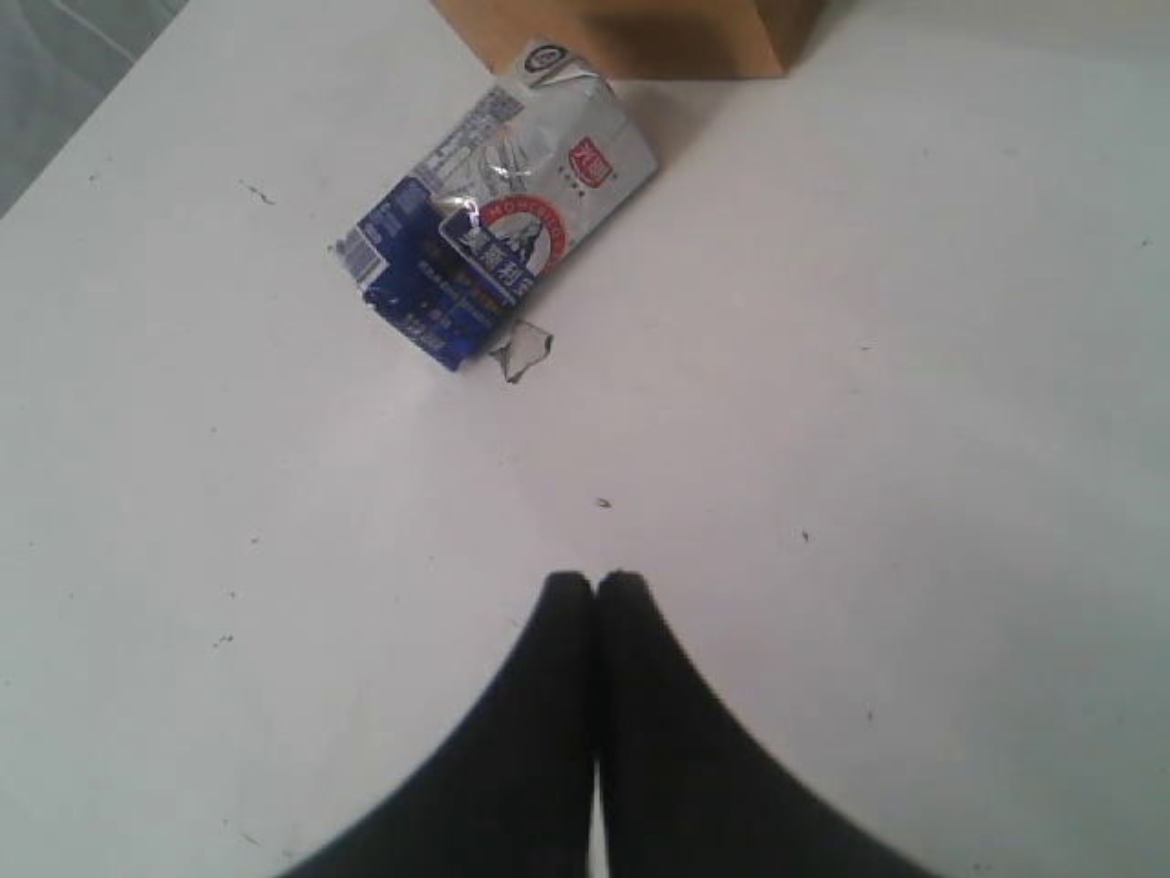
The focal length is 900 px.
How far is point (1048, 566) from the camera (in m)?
0.178
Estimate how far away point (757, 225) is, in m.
0.263
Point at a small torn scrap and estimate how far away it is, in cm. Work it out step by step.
Position in the image: (531, 346)
Endpoints: (503, 373), (540, 330)
Apparent size = √((540 - 503)² + (373 - 330)²) = 57 px
True size ≈ 1.8 cm
Distance from the camera = focal length · true size / apparent size = 900 · 1.8 / 57 = 28.4 cm
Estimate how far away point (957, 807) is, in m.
0.166
